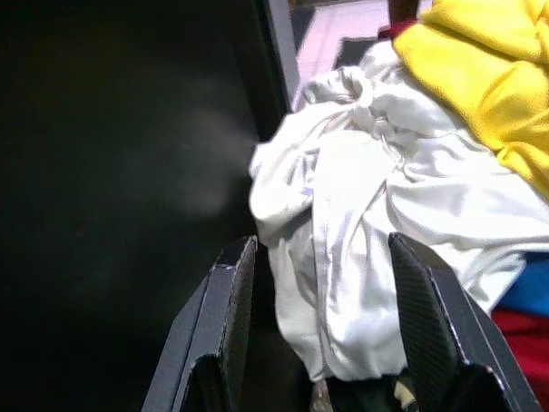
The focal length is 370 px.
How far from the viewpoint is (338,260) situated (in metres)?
0.228

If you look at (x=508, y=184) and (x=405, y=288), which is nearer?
(x=405, y=288)

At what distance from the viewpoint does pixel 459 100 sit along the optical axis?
21.0 cm

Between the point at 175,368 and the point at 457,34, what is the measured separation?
256 millimetres

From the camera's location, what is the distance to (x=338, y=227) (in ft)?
0.777

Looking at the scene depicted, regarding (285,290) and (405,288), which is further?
(285,290)

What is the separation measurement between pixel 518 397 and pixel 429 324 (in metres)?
0.021

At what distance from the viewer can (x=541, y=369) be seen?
0.168 m

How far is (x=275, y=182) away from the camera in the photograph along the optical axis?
0.985ft

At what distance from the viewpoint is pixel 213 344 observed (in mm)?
71

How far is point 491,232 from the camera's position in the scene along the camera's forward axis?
0.179 m

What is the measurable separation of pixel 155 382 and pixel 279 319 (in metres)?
0.214

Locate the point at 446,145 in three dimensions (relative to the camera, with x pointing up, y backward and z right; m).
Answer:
(0.035, -0.211, 0.098)

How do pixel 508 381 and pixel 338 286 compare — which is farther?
pixel 338 286

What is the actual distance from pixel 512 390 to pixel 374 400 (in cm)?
18.7

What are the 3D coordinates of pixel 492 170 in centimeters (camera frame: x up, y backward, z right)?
(1.9, -19.1, 11.3)

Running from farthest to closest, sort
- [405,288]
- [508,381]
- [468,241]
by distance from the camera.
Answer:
[468,241]
[405,288]
[508,381]

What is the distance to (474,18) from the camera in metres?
0.225

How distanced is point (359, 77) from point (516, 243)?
171mm

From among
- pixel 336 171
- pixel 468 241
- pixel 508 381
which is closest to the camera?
pixel 508 381

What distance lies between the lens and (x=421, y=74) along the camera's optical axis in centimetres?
23.2

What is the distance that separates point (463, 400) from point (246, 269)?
0.182 ft

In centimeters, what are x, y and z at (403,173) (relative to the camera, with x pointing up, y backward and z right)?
(2.0, -22.7, 7.9)
